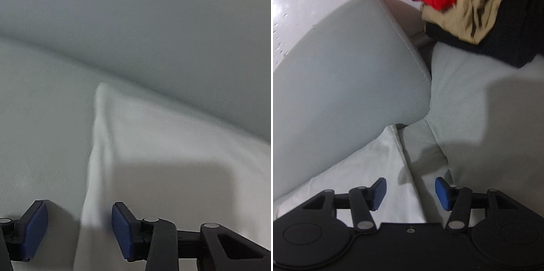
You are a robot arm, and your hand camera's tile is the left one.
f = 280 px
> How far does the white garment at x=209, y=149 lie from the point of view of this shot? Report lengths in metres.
0.234 m
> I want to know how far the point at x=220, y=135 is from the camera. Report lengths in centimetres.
25.3 cm
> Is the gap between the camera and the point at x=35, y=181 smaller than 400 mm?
yes
